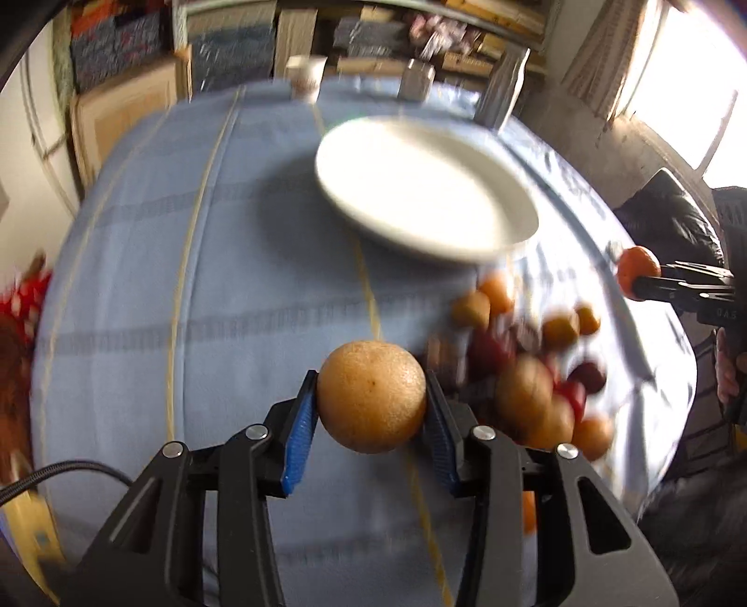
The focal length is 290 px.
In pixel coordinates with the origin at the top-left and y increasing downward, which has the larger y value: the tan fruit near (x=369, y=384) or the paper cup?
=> The tan fruit.
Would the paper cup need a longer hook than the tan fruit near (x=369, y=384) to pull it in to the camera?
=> Yes.
